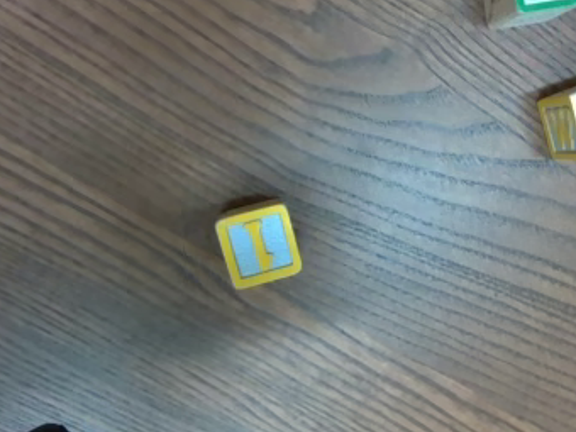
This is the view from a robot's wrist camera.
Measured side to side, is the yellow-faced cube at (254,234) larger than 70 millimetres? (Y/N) N.
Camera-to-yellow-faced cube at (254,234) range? 224 millimetres.
